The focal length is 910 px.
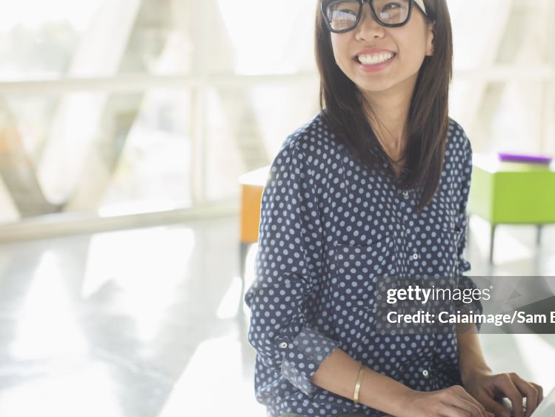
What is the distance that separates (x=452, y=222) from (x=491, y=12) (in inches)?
283

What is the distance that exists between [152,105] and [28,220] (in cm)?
133

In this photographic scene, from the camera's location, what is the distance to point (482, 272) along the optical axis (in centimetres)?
521

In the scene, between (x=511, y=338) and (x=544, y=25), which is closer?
(x=511, y=338)

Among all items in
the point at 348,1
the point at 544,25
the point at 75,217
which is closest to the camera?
the point at 348,1

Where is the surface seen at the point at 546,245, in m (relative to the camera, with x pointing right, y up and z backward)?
(1.76, -0.24, -5.89)

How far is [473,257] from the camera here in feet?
18.2

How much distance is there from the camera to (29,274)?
16.7 ft

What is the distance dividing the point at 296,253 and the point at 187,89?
5.20 m

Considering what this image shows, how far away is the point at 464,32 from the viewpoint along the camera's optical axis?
28.8ft

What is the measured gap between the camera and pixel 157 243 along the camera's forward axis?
5.89 meters

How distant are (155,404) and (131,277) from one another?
1738 millimetres

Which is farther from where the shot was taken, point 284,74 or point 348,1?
point 284,74

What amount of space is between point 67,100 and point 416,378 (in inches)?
198

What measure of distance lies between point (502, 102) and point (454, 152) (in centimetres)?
723

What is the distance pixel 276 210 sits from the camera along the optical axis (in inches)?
67.7

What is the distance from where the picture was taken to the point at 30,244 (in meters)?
5.82

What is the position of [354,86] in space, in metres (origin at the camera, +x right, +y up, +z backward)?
(0.16, 0.25, -1.87)

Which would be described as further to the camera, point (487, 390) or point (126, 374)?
point (126, 374)

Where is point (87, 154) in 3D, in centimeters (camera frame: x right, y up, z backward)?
(-139, 39, -666)

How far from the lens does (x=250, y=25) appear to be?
7.26 meters

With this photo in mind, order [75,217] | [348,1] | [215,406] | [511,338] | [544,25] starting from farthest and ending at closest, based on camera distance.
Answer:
[544,25] → [75,217] → [511,338] → [215,406] → [348,1]

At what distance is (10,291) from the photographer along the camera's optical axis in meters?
4.77
